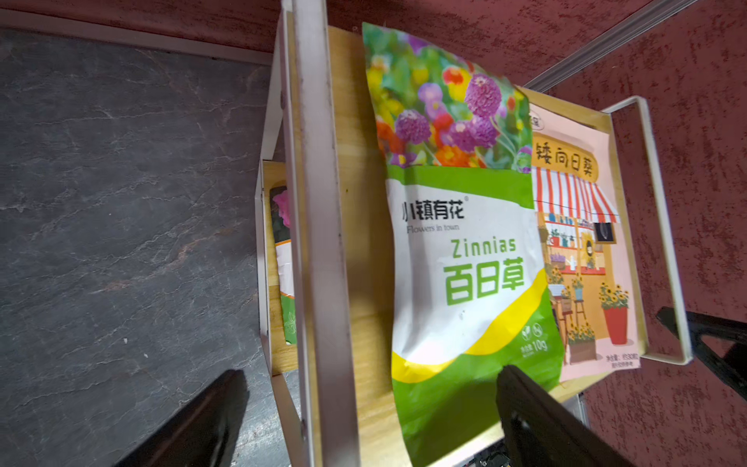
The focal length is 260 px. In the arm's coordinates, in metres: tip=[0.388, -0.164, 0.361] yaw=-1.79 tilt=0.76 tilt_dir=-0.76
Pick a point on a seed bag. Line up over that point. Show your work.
Seed bag: at (473, 308)
Going straight down, the gripper lands at: (356, 368)
Error right in the picture ~ 0.057 m
Error up in the picture ~ 0.021 m
Picture right, in the arm's axes = (cos(yaw), sin(yaw)) = (cos(-1.79), sin(-1.79)) = (-0.217, -0.976)
Picture up, in the arm's axes = (-sin(yaw), cos(yaw)) = (0.976, -0.217)
Move = error right * picture right + error up * picture up = 0.057 * (-0.217, -0.976) + 0.021 * (0.976, -0.217) = (0.008, -0.060) m
Target = tip + move = (0.388, -0.164) + (0.008, -0.060) = (0.396, -0.224) m
Distance to move = sqrt(0.008**2 + (-0.060)**2) = 0.061 m
Lined up already (within 0.02 m)? 0.061 >= 0.02, so no
